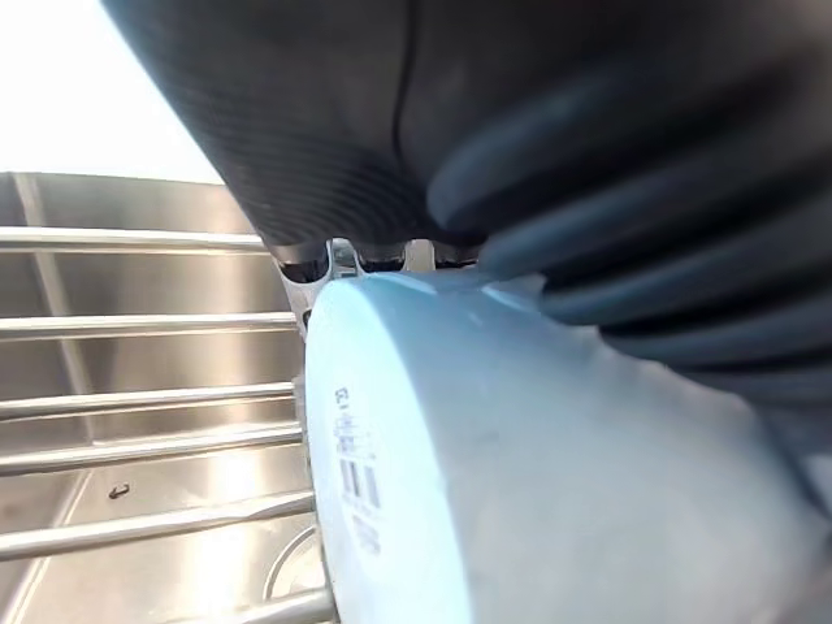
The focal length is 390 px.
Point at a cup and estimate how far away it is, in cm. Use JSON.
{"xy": [519, 455], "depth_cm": 5.9}
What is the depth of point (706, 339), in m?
0.061
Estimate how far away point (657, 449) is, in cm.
6.3
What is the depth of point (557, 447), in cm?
6.1
